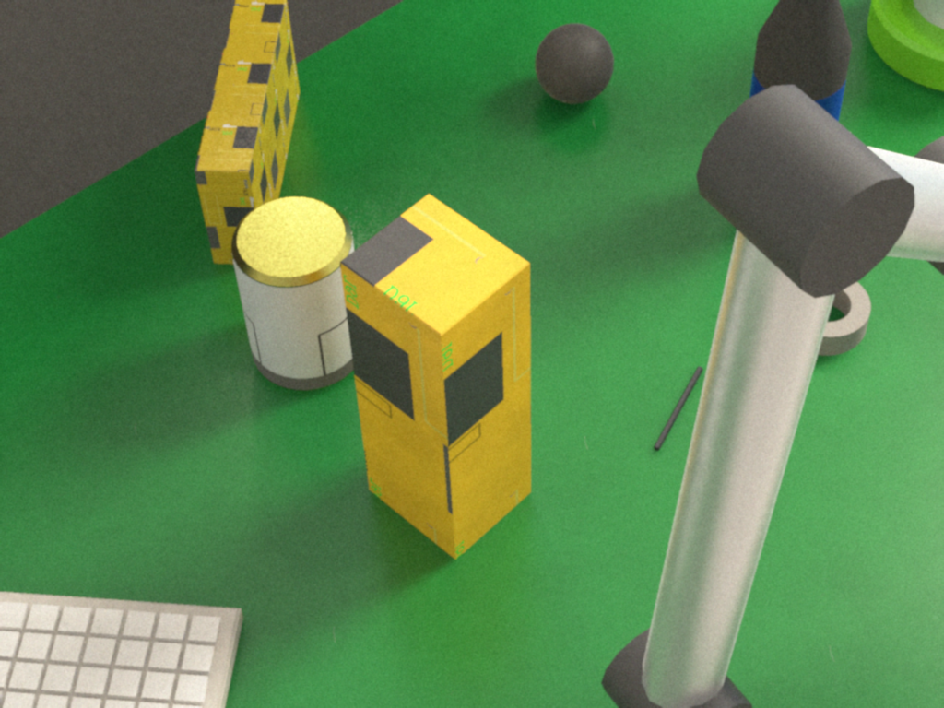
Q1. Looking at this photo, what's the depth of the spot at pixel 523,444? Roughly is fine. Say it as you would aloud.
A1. one hundred four centimetres

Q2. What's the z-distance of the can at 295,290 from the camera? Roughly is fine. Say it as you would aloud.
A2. one hundred six centimetres

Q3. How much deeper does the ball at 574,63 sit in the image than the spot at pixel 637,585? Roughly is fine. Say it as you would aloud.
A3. twenty-one centimetres

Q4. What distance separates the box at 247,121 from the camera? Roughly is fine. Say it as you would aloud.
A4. one hundred seventeen centimetres

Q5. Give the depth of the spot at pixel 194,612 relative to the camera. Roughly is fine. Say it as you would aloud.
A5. one hundred two centimetres

